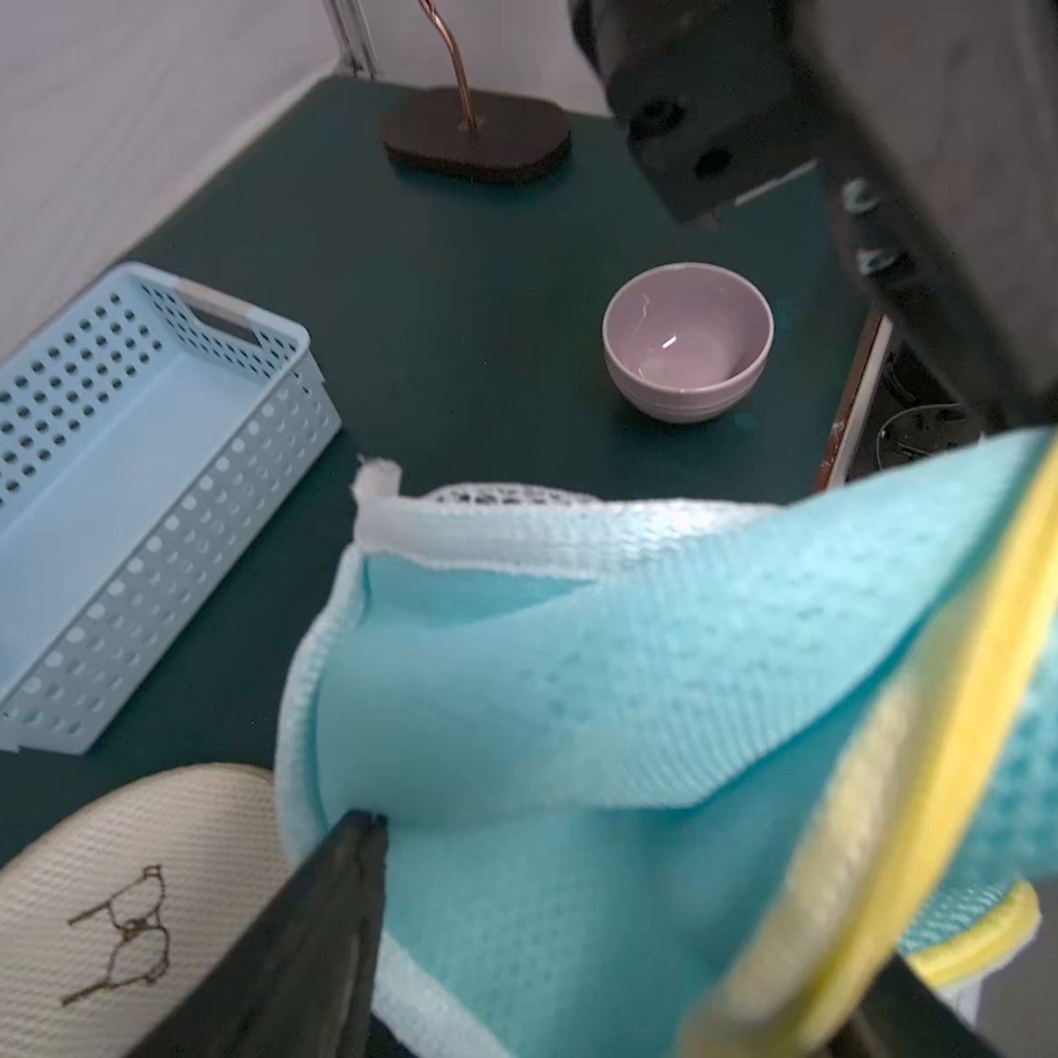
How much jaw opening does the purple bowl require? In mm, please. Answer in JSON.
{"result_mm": 113}
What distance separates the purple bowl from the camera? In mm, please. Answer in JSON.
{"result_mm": 444}
